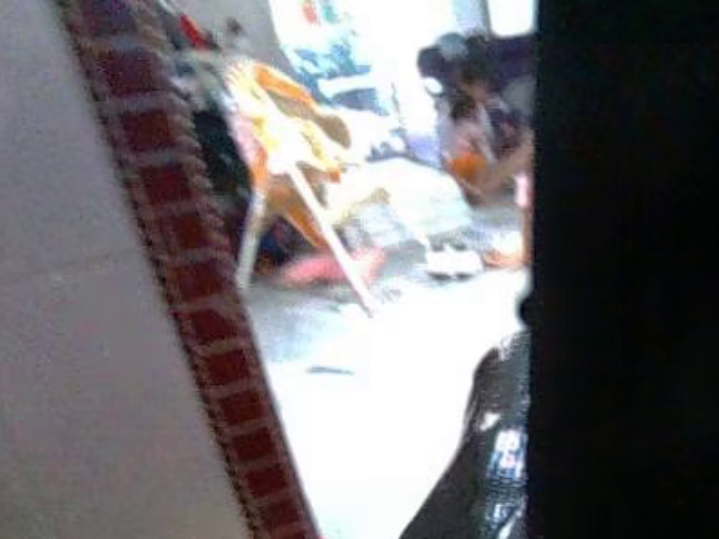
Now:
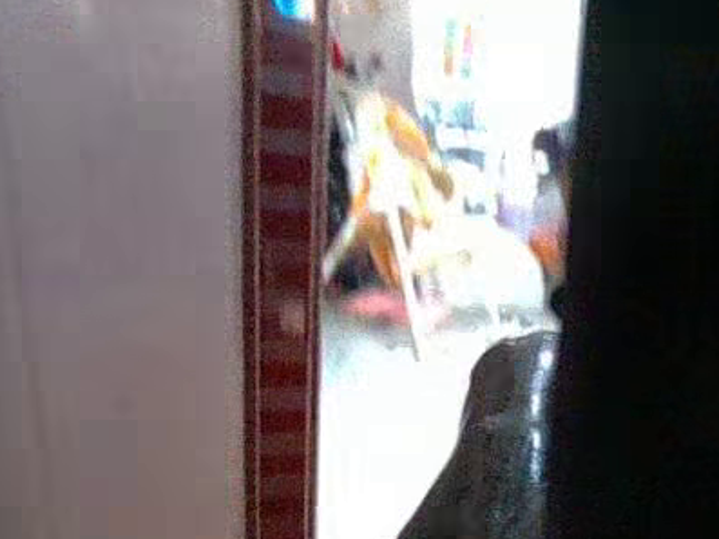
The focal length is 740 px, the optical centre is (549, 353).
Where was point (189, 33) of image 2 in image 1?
out of view
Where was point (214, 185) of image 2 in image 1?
[77, 167]
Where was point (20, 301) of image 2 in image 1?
out of view
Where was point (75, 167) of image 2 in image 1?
out of view
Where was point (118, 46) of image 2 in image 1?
out of view
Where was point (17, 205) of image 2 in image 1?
out of view
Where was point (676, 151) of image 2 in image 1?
on the gripper
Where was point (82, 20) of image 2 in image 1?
out of view
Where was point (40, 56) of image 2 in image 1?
out of view
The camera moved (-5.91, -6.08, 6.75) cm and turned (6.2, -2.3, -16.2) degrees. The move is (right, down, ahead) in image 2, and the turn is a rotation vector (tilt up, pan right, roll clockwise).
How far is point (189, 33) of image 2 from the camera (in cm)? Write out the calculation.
Match in image 1: out of view, so can't triangulate
Depth by eye ~ 60.2 cm
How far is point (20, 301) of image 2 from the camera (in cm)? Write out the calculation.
Match in image 1: out of view, so can't triangulate
Depth by eye ~ 65.2 cm
